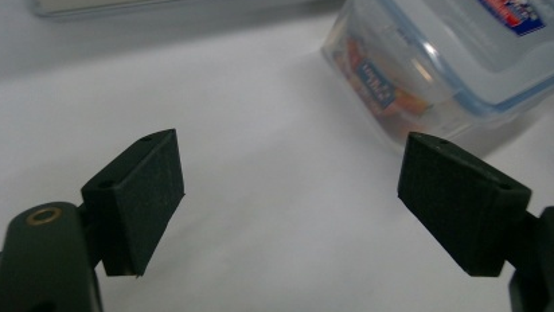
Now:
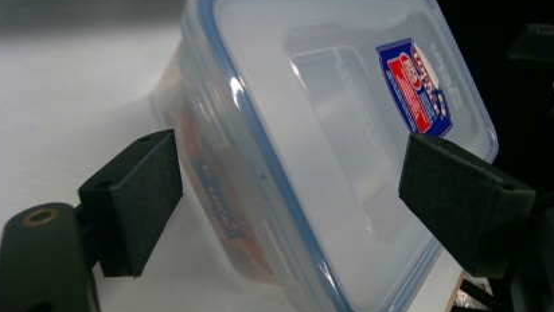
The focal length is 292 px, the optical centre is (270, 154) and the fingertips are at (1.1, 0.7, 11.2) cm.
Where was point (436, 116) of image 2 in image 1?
[525, 18]
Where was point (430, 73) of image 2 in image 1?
out of view
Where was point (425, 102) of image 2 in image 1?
[513, 10]
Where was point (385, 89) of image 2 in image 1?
[473, 1]
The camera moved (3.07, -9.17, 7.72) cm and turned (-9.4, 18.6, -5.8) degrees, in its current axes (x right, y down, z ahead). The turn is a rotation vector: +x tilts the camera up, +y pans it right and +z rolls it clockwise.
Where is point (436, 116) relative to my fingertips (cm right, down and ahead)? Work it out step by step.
Match in image 1: (525, 18)
Lens distortion: small
Without the rotation = (525, 18) rotated by (9.4, -18.6, 5.8) degrees = (415, 9)
Shift in y = 9 − 116 = -107 px
Pixels from centre = 9 − 154 = -145 px
Depth = (focal length × move down − pixels from centre × move ahead) ÷ shift = (292 × (-9.17) − (-145) × 7.72) ÷ (-107) = (-2677.64 − (-1119.4)) ÷ (-107) = -1558.24 ÷ (-107) = 14.6 cm
Right of the camera = (x − centre x) × depth ÷ focal length = (436 − 270) × 14.6 ÷ 292 = 8.3 cm
Down from the camera = (y − centre y) × depth ÷ focal length = (116 − 154) × 14.6 ÷ 292 = -1.9 cm
Offset = (right, down, depth) − fingertips = (8.3, -1.9, 14.6) − (1.1, 0.7, 11.2) = (7.2, -2.6, 3.4) cm
Is that point where the fingertips would close? no
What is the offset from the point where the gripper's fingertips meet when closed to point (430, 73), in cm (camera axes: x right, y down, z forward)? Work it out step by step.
Match in image 1: out of view, so can't triangulate
Depth by eye ≈ 15.5 cm
Right of the camera = (x − centre x) × depth ÷ focal length = (430 − 270) × 15.5 ÷ 292 = 8.5 cm
Down from the camera = (y − centre y) × depth ÷ focal length = (73 − 154) × 15.5 ÷ 292 = -4.3 cm
Offset = (right, down, depth) − fingertips = (8.5, -4.3, 15.5) − (1.1, 0.7, 11.2) = (7.4, -5.0, 4.3) cm
Is that point where the fingertips would close? no
